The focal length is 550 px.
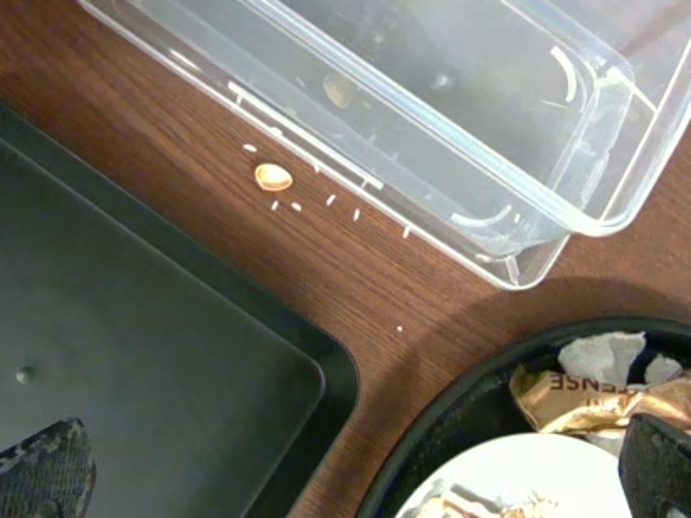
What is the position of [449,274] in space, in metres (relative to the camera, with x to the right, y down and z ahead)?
(0.061, 0.009, 0.318)

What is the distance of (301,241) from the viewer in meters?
0.30

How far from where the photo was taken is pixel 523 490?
28.6 cm

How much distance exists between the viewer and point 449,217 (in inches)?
12.55

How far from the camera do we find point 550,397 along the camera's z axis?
27.5 cm

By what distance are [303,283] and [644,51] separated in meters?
0.25

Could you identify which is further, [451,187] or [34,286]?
[451,187]

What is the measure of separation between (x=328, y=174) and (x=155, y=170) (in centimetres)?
9.5

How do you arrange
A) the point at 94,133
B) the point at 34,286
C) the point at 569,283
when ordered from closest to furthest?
the point at 34,286 < the point at 94,133 < the point at 569,283

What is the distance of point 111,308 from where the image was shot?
277 millimetres

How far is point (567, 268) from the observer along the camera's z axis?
334 millimetres

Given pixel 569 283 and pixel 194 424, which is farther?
pixel 569 283

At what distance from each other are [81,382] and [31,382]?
0.02 m

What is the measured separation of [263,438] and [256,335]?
0.05 metres

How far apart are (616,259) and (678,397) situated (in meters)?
0.10

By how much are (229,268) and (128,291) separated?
0.177ft

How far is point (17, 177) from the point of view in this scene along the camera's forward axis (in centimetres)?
28.1

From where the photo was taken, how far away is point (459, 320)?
313 millimetres

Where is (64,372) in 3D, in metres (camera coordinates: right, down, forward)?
(-0.135, 0.055, 0.267)

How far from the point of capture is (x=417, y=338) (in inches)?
12.04

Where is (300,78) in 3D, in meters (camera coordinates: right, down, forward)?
(-0.025, -0.101, 0.305)

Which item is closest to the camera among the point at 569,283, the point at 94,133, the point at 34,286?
the point at 34,286

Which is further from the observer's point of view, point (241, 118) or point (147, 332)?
point (241, 118)
